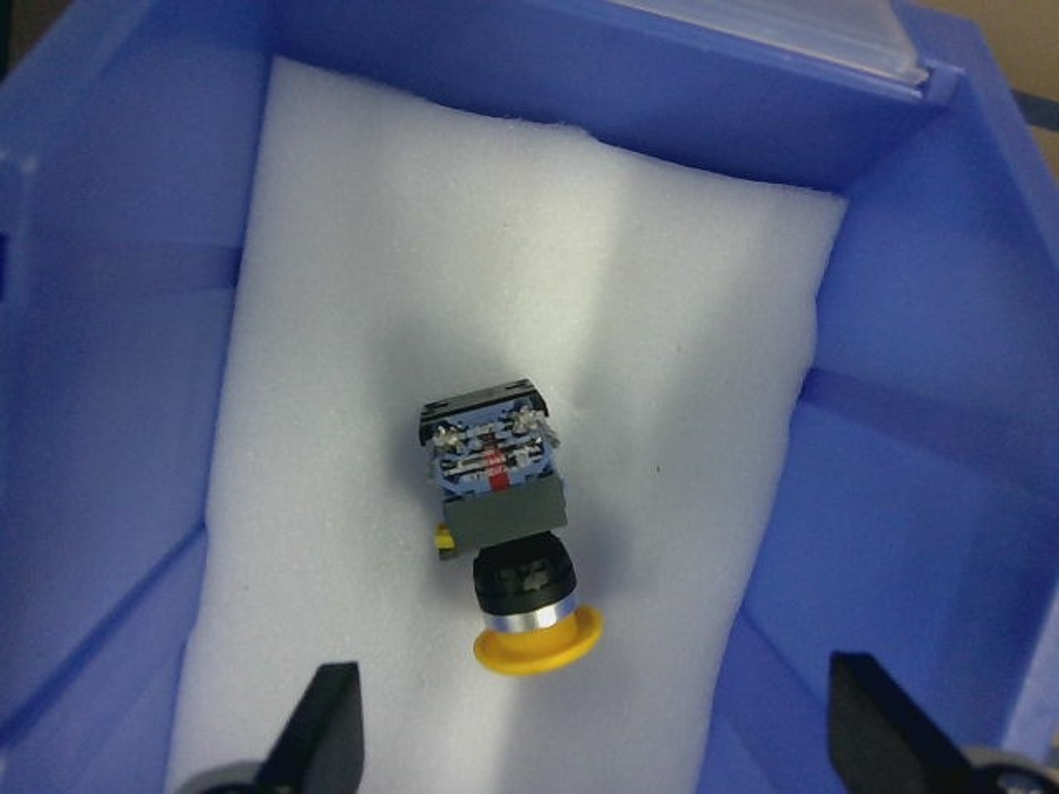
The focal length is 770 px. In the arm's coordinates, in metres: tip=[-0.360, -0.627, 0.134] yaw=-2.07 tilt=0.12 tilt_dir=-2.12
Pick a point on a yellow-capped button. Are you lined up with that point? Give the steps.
Yellow-capped button: pixel (498, 530)
Spot straight below the gripper: (555, 588)
Offset right in the picture ~ -0.015 m
Offset up in the picture ~ 0.018 m
Picture right, in the arm's axes = (cos(yaw), sin(yaw)) = (cos(-2.07), sin(-2.07)) = (-0.479, -0.878)
Picture up, in the arm's axes = (-sin(yaw), cos(yaw)) = (0.878, -0.479)
Move = offset right * picture right + offset up * picture up = -0.015 * (-0.479, -0.878) + 0.018 * (0.878, -0.479) = (0.023, 0.005) m
New position = tip + move = (-0.360, -0.627) + (0.023, 0.005) = (-0.337, -0.622) m
Distance to move = sqrt(0.023**2 + 0.005**2) = 0.024 m
Lined up (within 0.02 m)? 0.024 >= 0.02, so no
